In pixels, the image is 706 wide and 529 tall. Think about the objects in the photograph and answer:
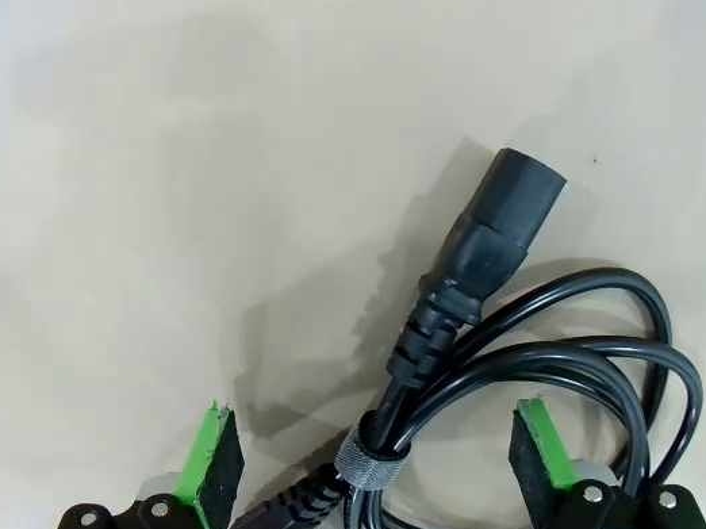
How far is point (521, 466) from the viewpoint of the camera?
12.4 cm

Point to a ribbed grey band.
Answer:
(371, 466)

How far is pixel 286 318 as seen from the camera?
0.140 m

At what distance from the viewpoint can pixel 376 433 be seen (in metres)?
0.127

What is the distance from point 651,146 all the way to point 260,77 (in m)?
0.110

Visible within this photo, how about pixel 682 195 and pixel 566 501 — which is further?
pixel 682 195

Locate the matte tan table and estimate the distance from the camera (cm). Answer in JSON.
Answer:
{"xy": [149, 157], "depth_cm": 12.6}

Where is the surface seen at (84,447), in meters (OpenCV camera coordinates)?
(-0.104, 0.068, 0.160)

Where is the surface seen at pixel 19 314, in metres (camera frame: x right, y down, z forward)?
(-0.116, 0.016, 0.143)

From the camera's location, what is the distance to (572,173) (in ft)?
0.407

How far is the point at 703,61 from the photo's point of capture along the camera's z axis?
0.111 meters

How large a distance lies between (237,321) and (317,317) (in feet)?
0.078

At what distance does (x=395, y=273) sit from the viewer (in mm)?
135

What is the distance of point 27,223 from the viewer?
0.435ft

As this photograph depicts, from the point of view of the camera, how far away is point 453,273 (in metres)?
0.112

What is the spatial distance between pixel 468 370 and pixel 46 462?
171 millimetres

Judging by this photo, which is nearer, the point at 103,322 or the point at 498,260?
the point at 498,260

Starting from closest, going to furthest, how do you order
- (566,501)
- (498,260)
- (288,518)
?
(566,501)
(498,260)
(288,518)

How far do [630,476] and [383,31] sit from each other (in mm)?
163
